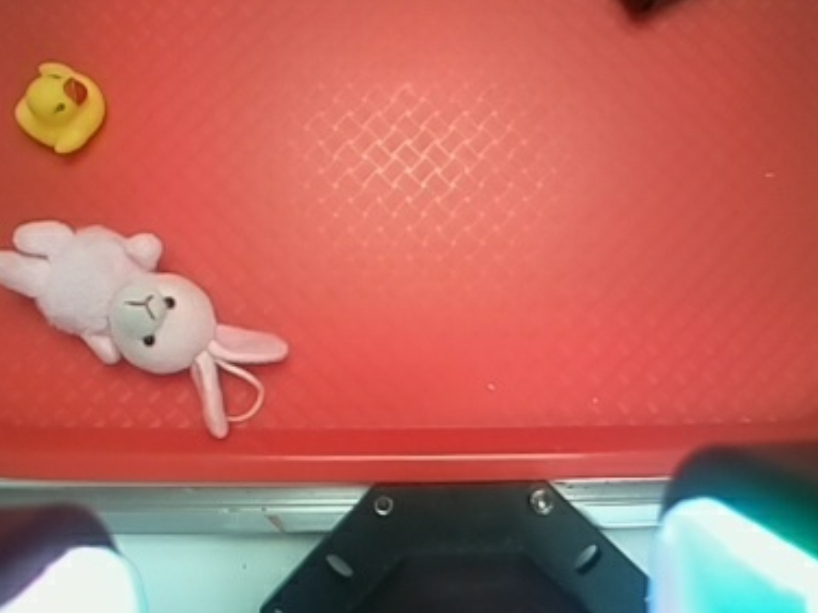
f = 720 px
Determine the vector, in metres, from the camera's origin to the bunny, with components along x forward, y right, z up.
(0.251, -0.096, -0.005)
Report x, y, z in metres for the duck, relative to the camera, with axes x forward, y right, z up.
(0.268, -0.130, 0.073)
